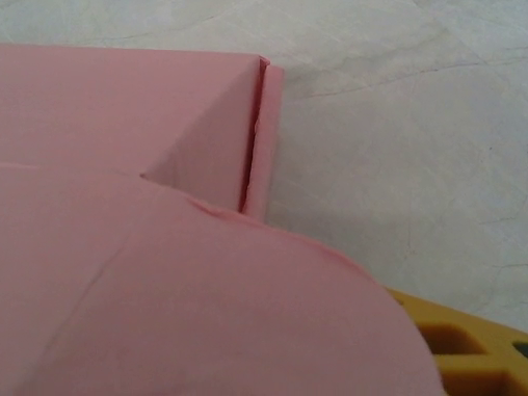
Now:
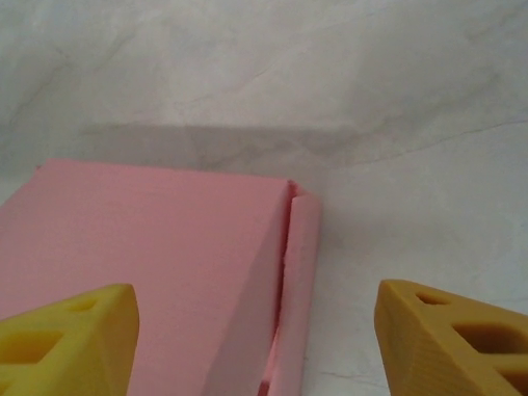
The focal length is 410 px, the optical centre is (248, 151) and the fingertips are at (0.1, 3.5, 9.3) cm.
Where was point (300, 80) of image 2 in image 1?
[255, 25]
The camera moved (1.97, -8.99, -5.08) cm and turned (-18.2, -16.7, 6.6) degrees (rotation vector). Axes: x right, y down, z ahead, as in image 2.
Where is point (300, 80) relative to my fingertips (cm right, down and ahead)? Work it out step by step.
Match in image 1: (255, 25)
Lens distortion: small
Without the rotation = (255, 25) rotated by (18.2, 16.7, -6.6) degrees = (365, -159)
Shift in y = -159 − 80 = -239 px
Pixels from centre = -159 − 151 = -310 px
Depth = (focal length × move down − pixels from centre × move ahead) ÷ shift = (410 × (-8.99) − (-310) × (-5.08)) ÷ (-239) = (-3685.9 − 1574.8) ÷ (-239) = -5260.7 ÷ (-239) = 22.0 cm
Right of the camera = (x − centre x) × depth ÷ focal length = (300 − 248) × 22.0 ÷ 410 = 2.8 cm
Down from the camera = (y − centre y) × depth ÷ focal length = (80 − 151) × 22.0 ÷ 410 = -3.8 cm
Offset = (right, down, depth) − fingertips = (2.8, -3.8, 22.0) − (0.1, 3.5, 9.3) = (2.7, -7.3, 12.7) cm
Between the fingers? no
